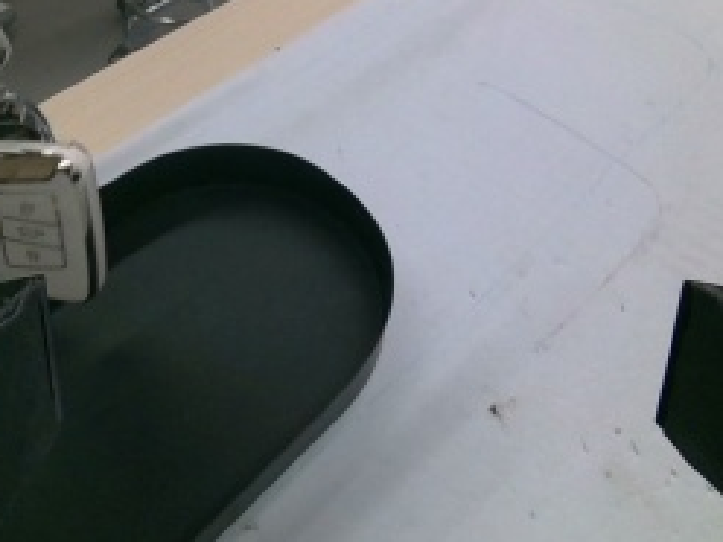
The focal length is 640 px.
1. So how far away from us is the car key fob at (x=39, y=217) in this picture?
I'd say 20.0 centimetres.
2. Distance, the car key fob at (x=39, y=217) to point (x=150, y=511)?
They're about 12.4 centimetres apart.
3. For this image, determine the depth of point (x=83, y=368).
27.4 centimetres, roughly.
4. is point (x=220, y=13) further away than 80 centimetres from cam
no
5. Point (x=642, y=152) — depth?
Its depth is about 37.4 centimetres.
